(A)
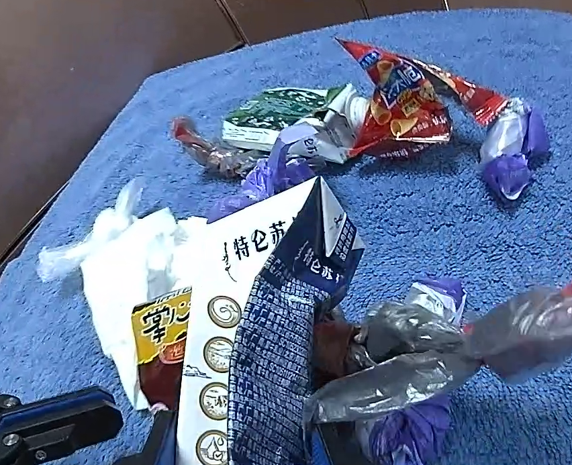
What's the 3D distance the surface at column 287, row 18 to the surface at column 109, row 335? Around 650 mm, point to point.
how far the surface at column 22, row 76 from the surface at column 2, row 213 Close to 208 mm.
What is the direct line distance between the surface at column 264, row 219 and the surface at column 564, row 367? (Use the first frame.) It comes to 144 mm.
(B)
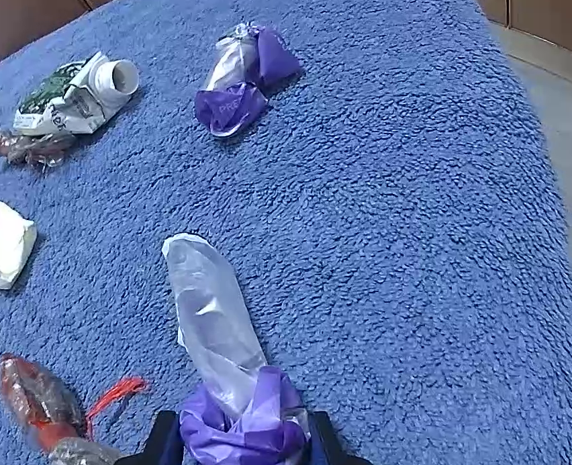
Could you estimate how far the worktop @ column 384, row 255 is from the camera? It's roughly 127 mm from the lens.
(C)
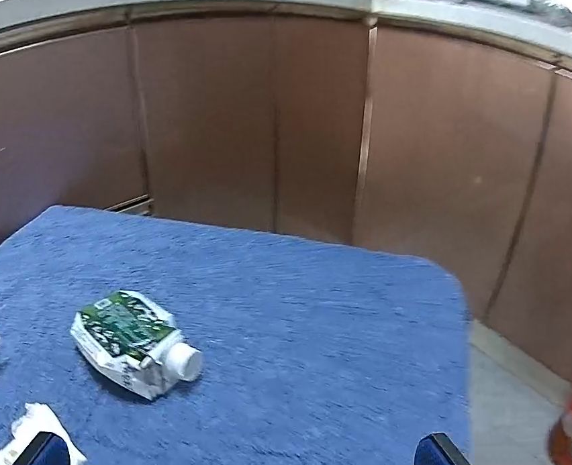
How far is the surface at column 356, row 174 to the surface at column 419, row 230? They're about 221 mm apart.
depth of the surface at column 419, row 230 The camera is 1003 mm from the surface at column 419, row 230.
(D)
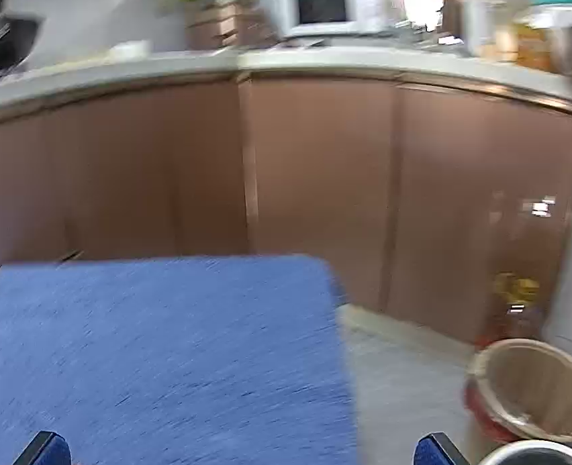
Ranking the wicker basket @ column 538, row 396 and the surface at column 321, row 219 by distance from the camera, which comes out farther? The more distant is the surface at column 321, row 219.
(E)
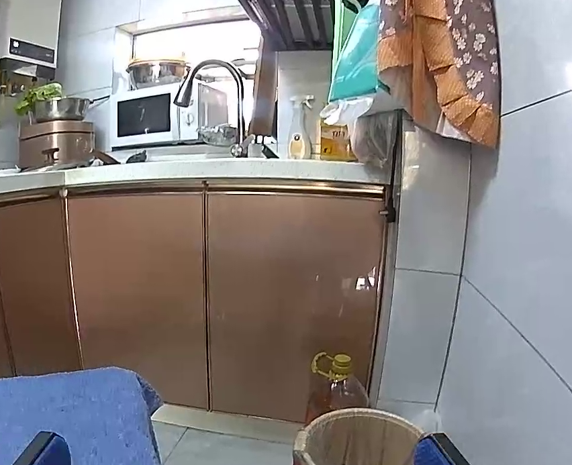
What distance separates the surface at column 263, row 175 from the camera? Roughly 990 mm.
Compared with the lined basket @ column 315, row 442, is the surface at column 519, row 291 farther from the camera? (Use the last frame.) Nope.
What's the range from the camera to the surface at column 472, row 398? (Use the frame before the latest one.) That's 620 mm.
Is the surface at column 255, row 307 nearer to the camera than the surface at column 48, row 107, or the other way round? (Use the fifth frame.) Looks like the surface at column 255, row 307.
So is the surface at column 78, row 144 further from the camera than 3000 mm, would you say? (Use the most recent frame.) Nope.
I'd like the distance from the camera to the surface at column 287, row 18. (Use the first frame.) It's roughly 687 mm from the lens.
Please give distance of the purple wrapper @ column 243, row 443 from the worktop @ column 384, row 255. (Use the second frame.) Somewhere around 70 mm.
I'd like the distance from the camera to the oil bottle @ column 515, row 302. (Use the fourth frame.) About 802 mm from the camera.
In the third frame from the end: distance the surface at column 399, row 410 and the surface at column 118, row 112 About 568 mm, straight-line.
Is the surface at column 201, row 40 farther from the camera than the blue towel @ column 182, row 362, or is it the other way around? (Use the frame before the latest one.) The surface at column 201, row 40, by depth.
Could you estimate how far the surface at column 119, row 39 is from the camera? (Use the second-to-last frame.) Approximately 1323 mm.
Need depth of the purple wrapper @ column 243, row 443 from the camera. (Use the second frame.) Maybe 92 mm.
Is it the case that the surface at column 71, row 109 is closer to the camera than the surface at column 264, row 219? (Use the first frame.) Nope.
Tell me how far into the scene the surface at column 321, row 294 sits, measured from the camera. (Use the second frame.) Approximately 127 mm.
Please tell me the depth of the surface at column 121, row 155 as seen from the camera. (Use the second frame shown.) Around 200 mm.
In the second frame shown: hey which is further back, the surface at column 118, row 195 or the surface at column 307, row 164 That would be the surface at column 118, row 195.
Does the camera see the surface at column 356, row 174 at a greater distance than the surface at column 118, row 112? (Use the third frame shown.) Yep.
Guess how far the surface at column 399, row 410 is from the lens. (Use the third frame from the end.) About 274 mm.
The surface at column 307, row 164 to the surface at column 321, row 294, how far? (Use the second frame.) Just about 54 mm.
